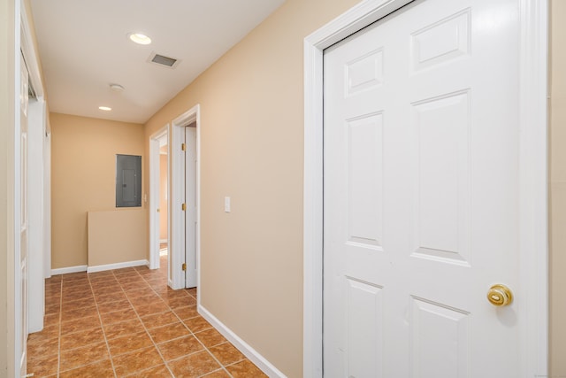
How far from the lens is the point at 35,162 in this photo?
2.66 metres

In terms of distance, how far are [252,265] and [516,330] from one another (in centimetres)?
159

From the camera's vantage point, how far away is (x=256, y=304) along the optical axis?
7.09 ft

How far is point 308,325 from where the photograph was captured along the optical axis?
5.44 ft

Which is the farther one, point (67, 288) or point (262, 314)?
point (67, 288)

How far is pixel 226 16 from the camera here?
1984mm

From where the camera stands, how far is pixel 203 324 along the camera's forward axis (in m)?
2.80

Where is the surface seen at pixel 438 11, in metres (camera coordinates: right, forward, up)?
(0.61, 1.17, 0.70)

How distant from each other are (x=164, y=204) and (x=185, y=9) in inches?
239

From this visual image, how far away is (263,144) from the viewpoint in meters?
2.06

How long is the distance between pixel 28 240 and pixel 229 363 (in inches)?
79.4

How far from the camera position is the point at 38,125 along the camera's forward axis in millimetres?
2592

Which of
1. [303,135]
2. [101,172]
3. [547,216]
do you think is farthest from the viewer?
[101,172]

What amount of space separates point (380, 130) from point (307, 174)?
18.4 inches

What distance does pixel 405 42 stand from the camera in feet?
4.17

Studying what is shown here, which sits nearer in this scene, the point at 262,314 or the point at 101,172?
the point at 262,314

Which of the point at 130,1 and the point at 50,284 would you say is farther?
the point at 50,284

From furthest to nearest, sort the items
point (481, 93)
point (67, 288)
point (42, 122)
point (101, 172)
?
1. point (101, 172)
2. point (67, 288)
3. point (42, 122)
4. point (481, 93)

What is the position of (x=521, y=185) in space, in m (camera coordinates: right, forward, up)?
(0.74, 0.92, 0.01)

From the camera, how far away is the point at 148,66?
2.75 m

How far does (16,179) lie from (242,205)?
1.33m

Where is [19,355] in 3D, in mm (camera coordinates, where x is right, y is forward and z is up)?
(-1266, 1426, -800)

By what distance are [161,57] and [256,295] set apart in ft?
7.02
